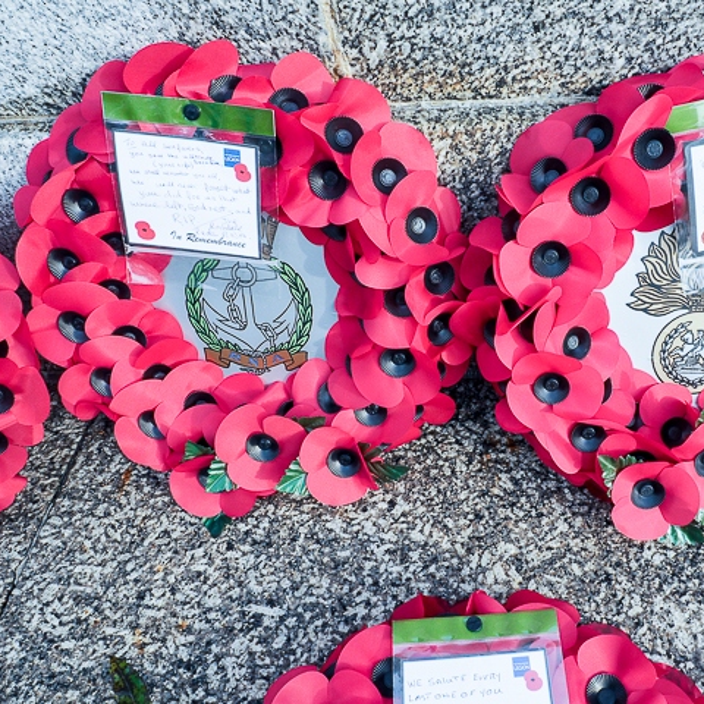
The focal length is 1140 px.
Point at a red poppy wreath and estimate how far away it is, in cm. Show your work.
Pixel: (231, 330)
Edges: (63, 115), (415, 436)
Apparent size = sqrt((415 - 63)^2 + (436 - 115)^2) = 476 px
Real size: about 43.8 cm
Distance from the camera = focal length * real size / apparent size = 1140 * 43.8 / 476 = 104.9 cm
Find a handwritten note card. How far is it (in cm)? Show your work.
Pixel: (189, 194)
Edges: (116, 163), (258, 223)
Apparent size = sqrt((258 - 116)^2 + (223 - 163)^2) = 154 px
Real size: about 13.4 cm
Distance from the camera = focal length * real size / apparent size = 1140 * 13.4 / 154 = 99.2 cm
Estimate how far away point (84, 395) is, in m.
1.083
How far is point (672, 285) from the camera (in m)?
1.043
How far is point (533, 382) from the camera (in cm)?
100.3
